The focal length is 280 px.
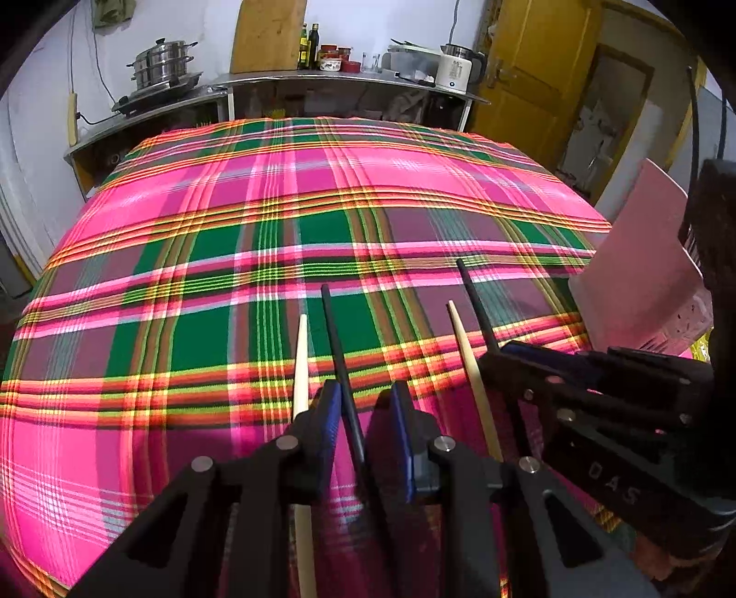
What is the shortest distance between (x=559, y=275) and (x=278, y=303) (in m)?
0.229

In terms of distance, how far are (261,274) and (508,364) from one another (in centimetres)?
14.3

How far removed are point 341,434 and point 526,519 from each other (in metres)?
0.084

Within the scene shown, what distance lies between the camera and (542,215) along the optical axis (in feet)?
0.882

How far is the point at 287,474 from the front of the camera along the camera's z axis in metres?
0.070

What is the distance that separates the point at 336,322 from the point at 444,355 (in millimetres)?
60

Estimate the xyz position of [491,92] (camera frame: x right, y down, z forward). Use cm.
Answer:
(62.2, -109.4, 95.2)

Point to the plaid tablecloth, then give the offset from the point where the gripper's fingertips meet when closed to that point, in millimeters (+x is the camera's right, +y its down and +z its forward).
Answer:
(230, 221), offset (-98, -105, 54)

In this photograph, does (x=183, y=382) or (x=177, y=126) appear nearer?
(x=183, y=382)

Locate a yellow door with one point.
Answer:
[529,69]

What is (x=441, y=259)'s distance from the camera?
0.187m

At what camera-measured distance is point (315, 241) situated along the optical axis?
7.02 inches

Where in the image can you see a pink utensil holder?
(643, 271)

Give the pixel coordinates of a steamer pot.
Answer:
[161, 60]

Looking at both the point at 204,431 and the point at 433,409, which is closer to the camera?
the point at 204,431

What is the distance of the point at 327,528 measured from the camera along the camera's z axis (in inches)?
3.51

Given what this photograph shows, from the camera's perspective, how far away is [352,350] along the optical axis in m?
0.139

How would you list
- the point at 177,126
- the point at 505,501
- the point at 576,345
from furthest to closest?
the point at 177,126 > the point at 576,345 > the point at 505,501

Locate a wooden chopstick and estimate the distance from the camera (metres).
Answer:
[301,350], 0.132 metres

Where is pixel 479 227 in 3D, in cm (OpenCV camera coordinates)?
(9.7, -7.5, 21.7)

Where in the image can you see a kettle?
(455,69)

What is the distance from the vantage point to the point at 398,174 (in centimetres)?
24.7

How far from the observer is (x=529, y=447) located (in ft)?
0.383
